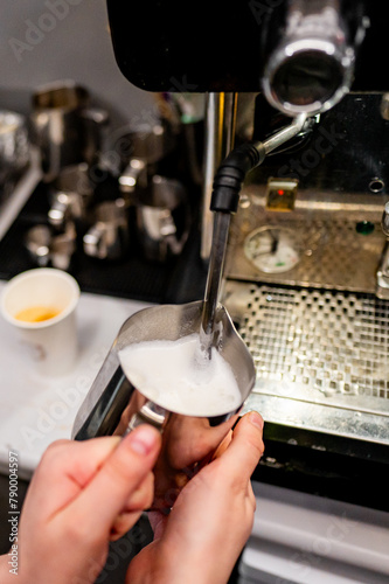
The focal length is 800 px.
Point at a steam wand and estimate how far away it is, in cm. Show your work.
Location: (226, 209)
Edges: (202, 354), (293, 118)
Size in the image = sqrt((293 - 202)**2 + (354 - 118)**2) = 253 px
Real size ~ 19.0 cm
Distance = focal length * real size / size in the image = 800 * 19.0 / 253 = 60.1 cm
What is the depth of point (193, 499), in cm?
68.1
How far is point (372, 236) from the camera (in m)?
0.868
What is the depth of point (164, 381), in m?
0.620
